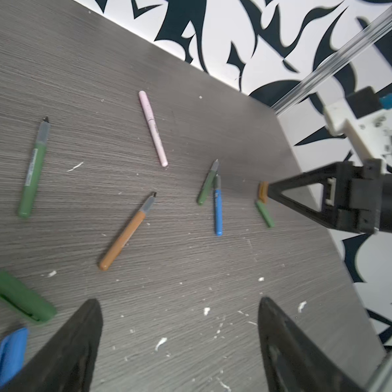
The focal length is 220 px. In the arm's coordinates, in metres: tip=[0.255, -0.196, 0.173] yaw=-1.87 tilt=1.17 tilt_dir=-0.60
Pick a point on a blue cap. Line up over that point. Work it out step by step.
Blue cap: at (10, 356)
Going straight down, the gripper lands at: (75, 332)
Gap right in the image ≈ -0.047 m
Gap up in the image ≈ -0.015 m
Image right, in the arm's axes = (cos(yaw), sin(yaw)) = (cos(-1.87), sin(-1.87)) = (-0.295, -0.956)
Image up, in the arm's axes = (-sin(yaw), cos(yaw)) = (0.956, -0.295)
Move = gap right × image right + gap up × image up = -0.047 × (-0.295, -0.956) + (-0.015) × (0.956, -0.295) = (0.000, 0.049) m
Goal = tip + move = (0.255, -0.196) + (0.000, 0.049) = (0.255, -0.147) m
Length of the move = √(0.000² + 0.049²) = 0.049 m
Lined up before the move (within 0.02 m)? 0.049 ≥ 0.02, so no
